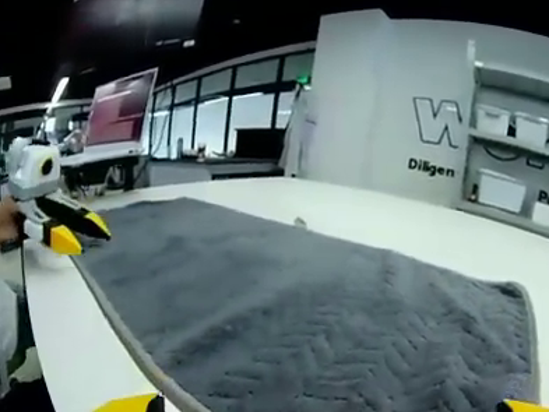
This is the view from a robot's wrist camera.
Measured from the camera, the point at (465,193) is 87 inches away.
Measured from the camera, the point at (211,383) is 5 inches away.
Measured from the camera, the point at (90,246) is 14 inches away.
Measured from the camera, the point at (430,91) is 95 inches away.
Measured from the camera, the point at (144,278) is 11 inches away.
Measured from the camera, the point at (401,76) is 102 inches away.
